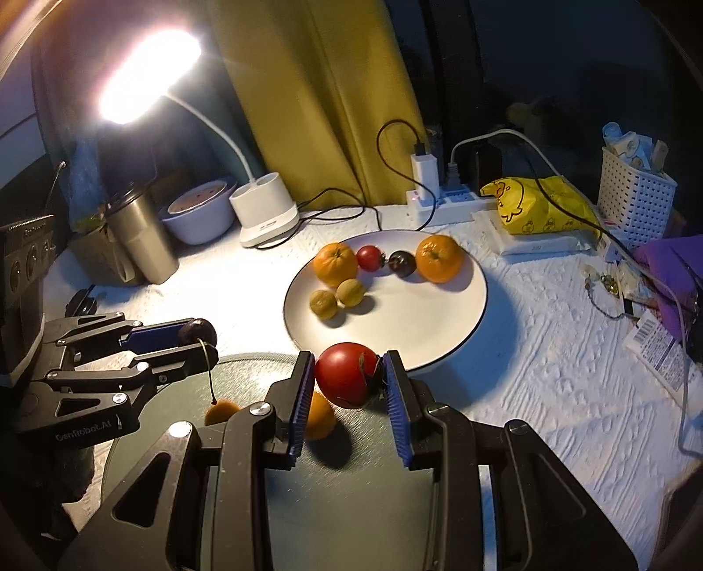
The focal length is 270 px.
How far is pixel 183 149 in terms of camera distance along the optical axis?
43.0 cm

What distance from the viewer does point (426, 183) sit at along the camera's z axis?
1.068ft

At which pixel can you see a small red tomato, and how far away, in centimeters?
(369, 257), 27.0 centimeters

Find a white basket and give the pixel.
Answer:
(633, 206)

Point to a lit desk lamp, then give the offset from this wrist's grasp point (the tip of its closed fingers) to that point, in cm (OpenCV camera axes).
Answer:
(264,219), offset (-13.7, -14.8, 28.6)

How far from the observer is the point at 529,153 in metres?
0.360

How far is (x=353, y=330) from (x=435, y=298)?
7.9 cm

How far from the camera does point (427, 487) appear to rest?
125mm

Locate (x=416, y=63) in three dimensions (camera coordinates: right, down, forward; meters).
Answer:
(0.105, -0.346, 0.300)

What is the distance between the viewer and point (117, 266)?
0.325 m

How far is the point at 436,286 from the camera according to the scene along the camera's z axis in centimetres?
24.7

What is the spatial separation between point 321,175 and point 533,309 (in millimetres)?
353

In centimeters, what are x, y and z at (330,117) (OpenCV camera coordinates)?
(-2.5, -23.7, 32.3)

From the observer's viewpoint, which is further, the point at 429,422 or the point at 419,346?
the point at 419,346

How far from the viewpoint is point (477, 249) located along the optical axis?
28.3cm

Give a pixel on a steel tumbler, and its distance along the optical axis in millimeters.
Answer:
(141, 236), 316 millimeters

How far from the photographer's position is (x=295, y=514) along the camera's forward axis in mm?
124

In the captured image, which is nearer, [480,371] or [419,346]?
[480,371]

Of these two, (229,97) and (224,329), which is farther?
(229,97)

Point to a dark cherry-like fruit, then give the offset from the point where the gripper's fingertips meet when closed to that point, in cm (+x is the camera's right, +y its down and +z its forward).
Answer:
(402,263), offset (5.1, -6.0, 12.4)

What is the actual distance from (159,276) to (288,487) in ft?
1.268

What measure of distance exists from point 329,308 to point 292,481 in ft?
0.478
